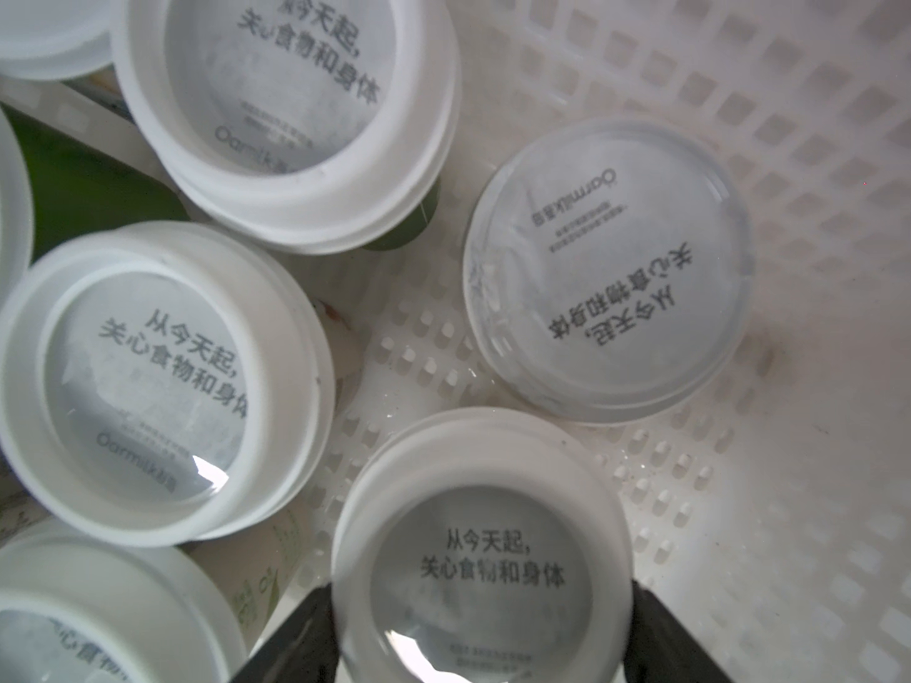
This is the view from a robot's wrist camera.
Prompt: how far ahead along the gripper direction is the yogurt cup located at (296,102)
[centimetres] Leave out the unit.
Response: 4.0

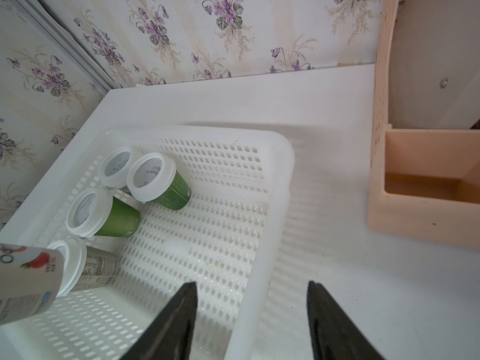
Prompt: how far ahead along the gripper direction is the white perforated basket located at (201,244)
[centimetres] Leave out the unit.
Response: 16.4

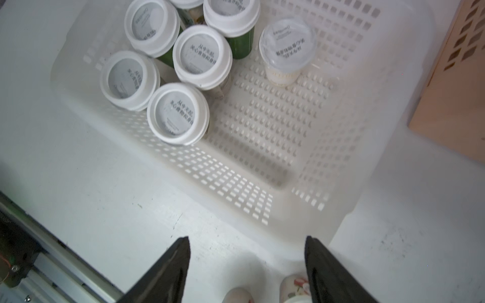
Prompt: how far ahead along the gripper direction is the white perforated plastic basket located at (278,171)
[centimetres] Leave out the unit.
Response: 15.6

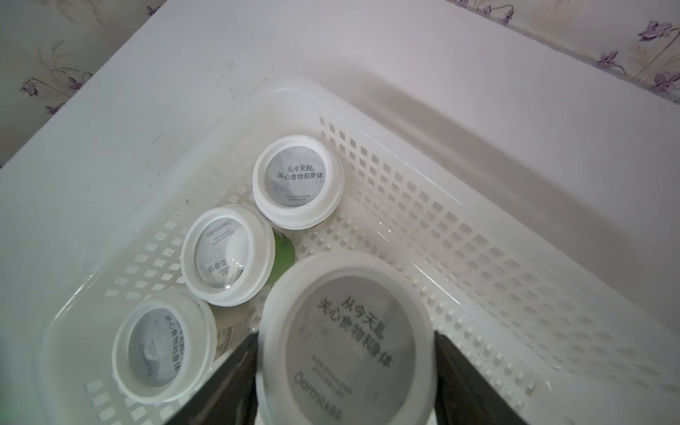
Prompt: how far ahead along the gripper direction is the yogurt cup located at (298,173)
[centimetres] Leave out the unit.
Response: 11.5

